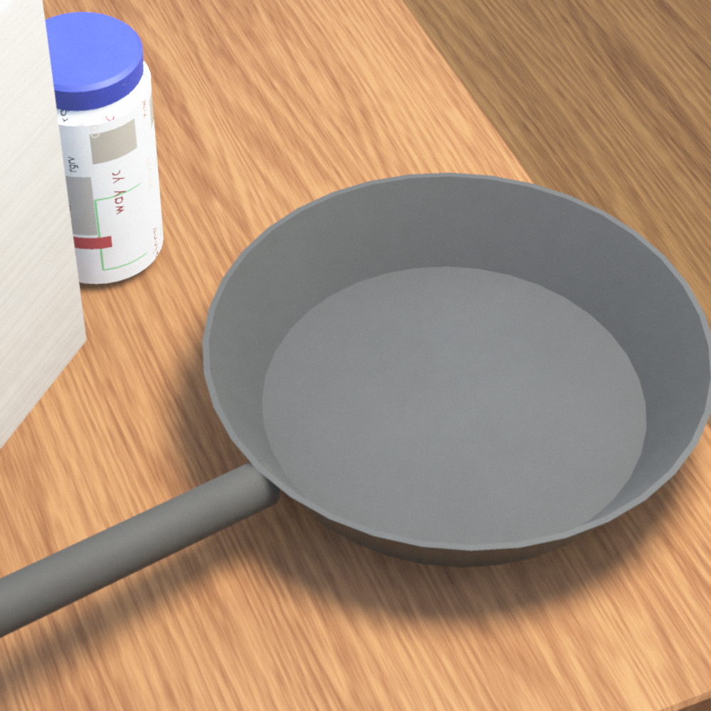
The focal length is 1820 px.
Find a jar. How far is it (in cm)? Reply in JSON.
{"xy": [106, 144], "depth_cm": 86.5}
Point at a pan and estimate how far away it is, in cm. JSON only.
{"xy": [429, 382], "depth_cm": 89.1}
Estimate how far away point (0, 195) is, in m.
0.781
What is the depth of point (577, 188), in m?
2.123
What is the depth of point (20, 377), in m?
0.857
